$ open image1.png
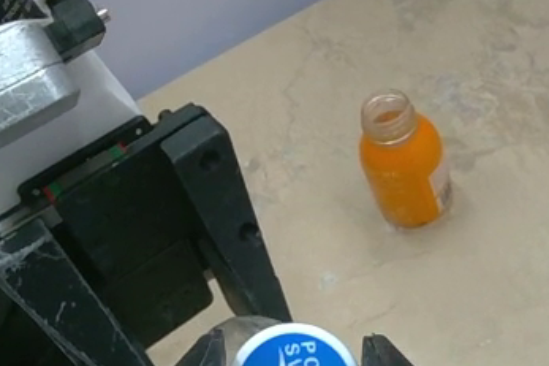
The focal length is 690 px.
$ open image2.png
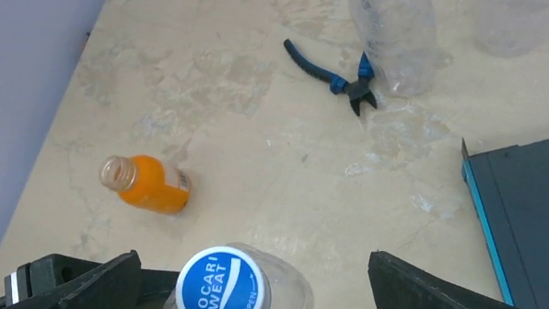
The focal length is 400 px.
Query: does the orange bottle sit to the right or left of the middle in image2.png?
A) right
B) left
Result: B)
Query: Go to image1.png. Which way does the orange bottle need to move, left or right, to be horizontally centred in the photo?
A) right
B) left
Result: B)
